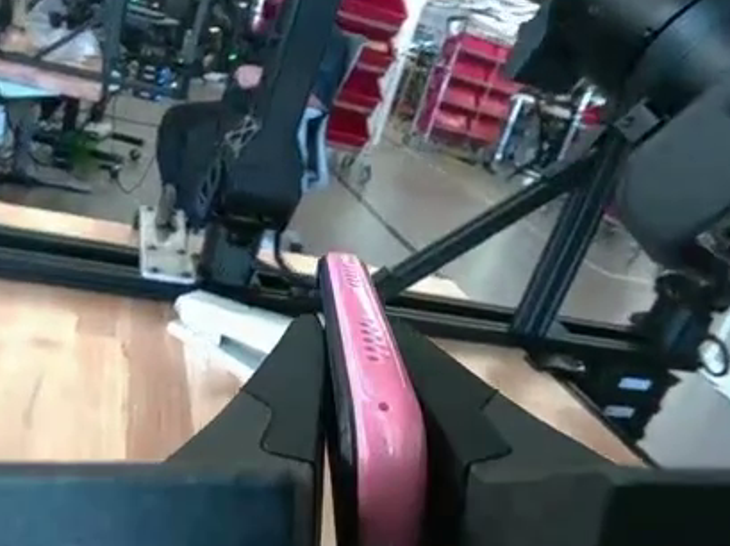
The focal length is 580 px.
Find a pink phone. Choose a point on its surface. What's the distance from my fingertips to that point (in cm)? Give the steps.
Where the fingertips would meet: at (342, 343), depth: about 11.0 cm
Pink phone: at (365, 361), depth: about 7.9 cm
Forward = object depth - fingertip depth = 7.9 - 11.0 = -3.1 cm
Right of the fingertips: about 0.0 cm
Down from the fingertips: about -0.3 cm
Straight-line distance = sqrt(forward^2 + right^2 + down^2) = sqrt((-3.1)^2 + 0.0^2 + (-0.3)^2) = 3.1 cm
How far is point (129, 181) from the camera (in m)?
3.162
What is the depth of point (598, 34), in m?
0.188
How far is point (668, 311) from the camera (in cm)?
75.6
